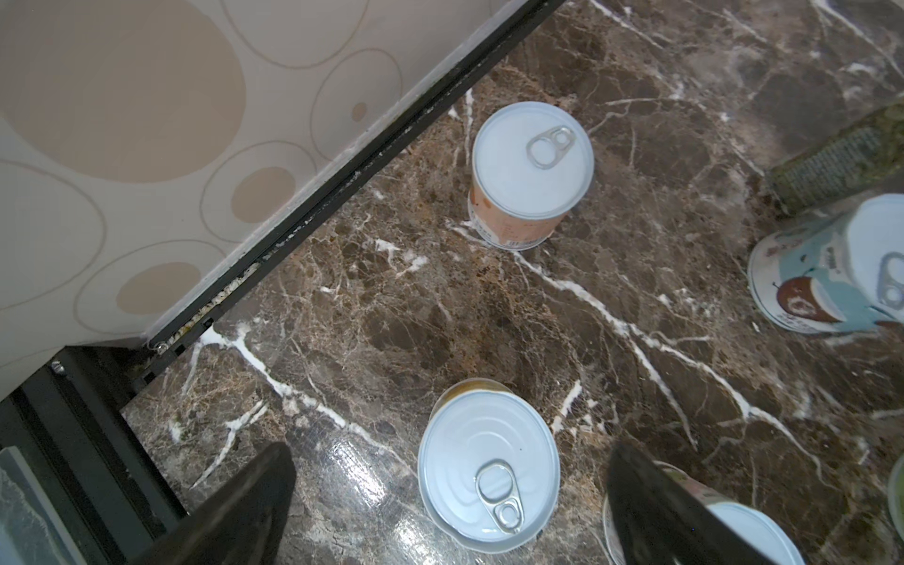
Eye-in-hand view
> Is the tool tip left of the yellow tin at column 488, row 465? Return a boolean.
true
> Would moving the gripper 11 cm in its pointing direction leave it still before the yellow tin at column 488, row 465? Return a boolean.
false
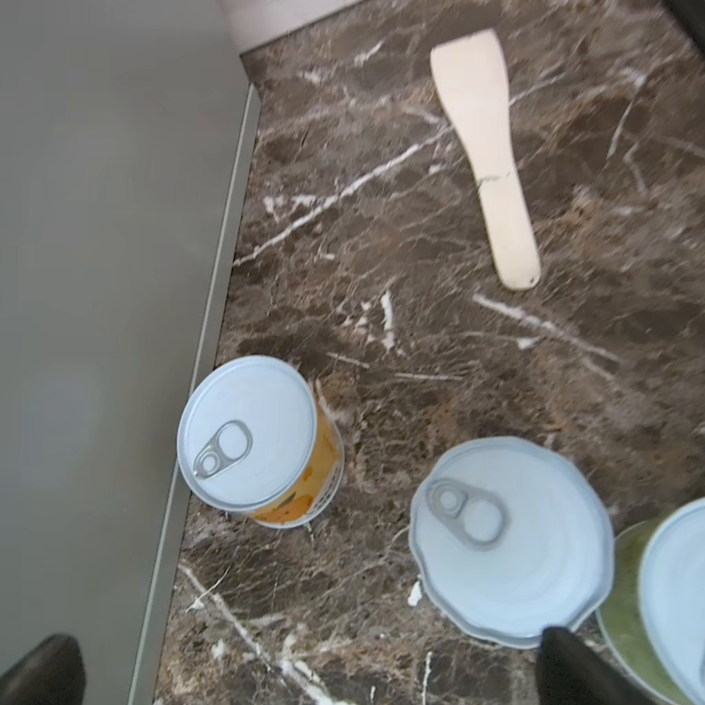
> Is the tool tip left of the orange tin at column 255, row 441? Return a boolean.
false
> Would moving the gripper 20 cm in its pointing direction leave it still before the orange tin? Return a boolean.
false
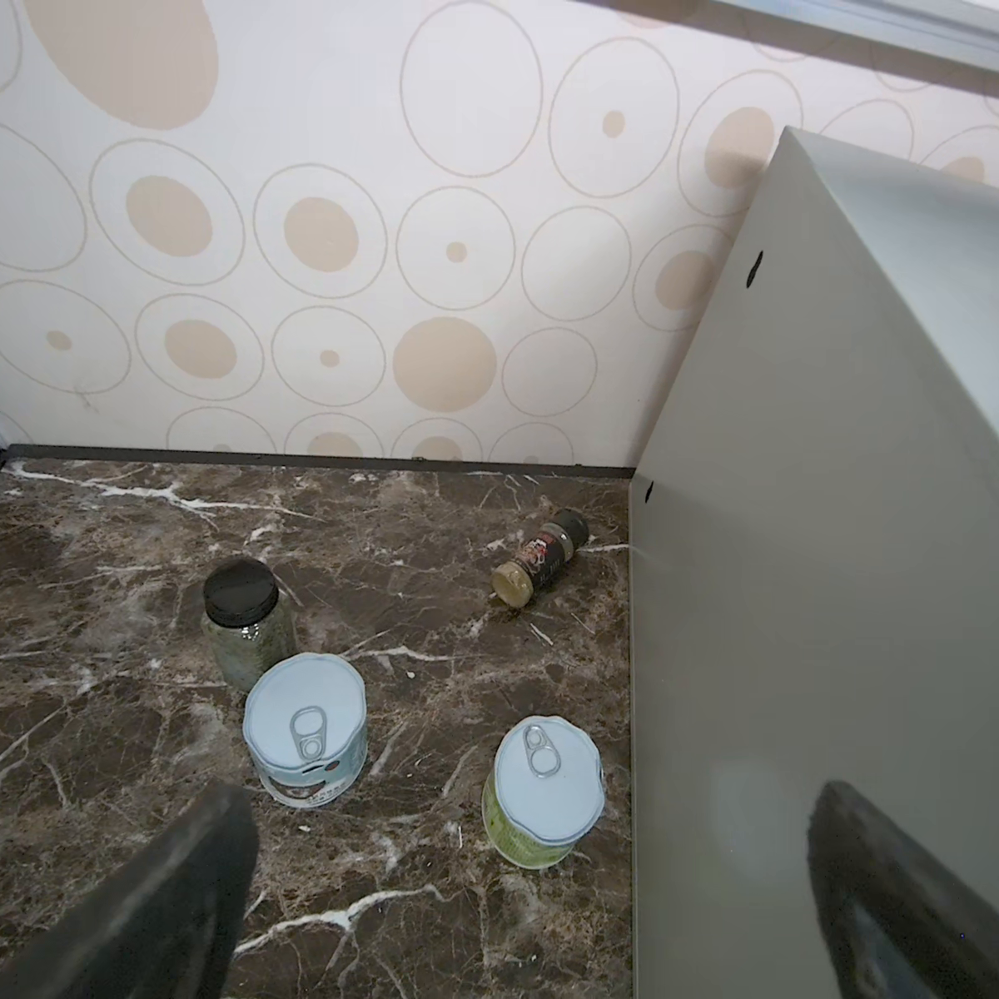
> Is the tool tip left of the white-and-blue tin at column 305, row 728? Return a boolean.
false
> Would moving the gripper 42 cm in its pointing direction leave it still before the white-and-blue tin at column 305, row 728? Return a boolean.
false
